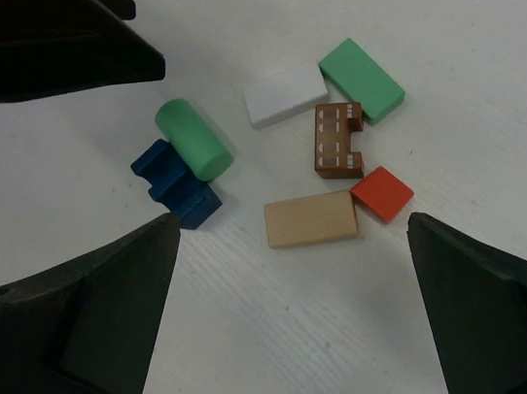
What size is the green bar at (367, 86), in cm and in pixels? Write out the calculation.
True size: about 5.7 cm
Endpoints: (333, 51), (390, 110)
Apparent size = sqrt((390 - 333)^2 + (110 - 51)^2) = 82 px
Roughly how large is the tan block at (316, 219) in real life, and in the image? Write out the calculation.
True size: about 5.9 cm
Endpoints: (267, 227), (355, 213)
Apparent size = sqrt((355 - 267)^2 + (227 - 213)^2) = 89 px
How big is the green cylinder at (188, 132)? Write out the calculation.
True size: about 6.1 cm
Endpoints: (165, 103), (220, 173)
Apparent size = sqrt((220 - 165)^2 + (173 - 103)^2) = 89 px
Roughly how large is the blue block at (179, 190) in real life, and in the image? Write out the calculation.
True size: about 6.2 cm
Endpoints: (143, 152), (206, 219)
Apparent size = sqrt((206 - 143)^2 + (219 - 152)^2) = 92 px
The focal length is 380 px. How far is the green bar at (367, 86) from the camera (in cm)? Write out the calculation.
Depth = focal length * true size / apparent size = 380 * 5.7 / 82 = 26.4 cm
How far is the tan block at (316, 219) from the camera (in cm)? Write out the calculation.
Depth = focal length * true size / apparent size = 380 * 5.9 / 89 = 25.2 cm
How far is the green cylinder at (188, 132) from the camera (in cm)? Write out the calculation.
Depth = focal length * true size / apparent size = 380 * 6.1 / 89 = 26.0 cm
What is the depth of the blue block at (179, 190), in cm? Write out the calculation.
Depth = focal length * true size / apparent size = 380 * 6.2 / 92 = 25.6 cm
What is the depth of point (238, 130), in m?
0.28
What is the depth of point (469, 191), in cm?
23.7
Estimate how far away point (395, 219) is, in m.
0.24
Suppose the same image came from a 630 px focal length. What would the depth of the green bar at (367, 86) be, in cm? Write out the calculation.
Depth = focal length * true size / apparent size = 630 * 5.7 / 82 = 43.8 cm
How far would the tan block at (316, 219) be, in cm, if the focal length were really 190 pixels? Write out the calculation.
Depth = focal length * true size / apparent size = 190 * 5.9 / 89 = 12.6 cm
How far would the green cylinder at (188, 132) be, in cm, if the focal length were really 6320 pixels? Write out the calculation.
Depth = focal length * true size / apparent size = 6320 * 6.1 / 89 = 433.2 cm
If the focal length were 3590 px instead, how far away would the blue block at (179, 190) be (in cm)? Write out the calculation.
Depth = focal length * true size / apparent size = 3590 * 6.2 / 92 = 241.9 cm
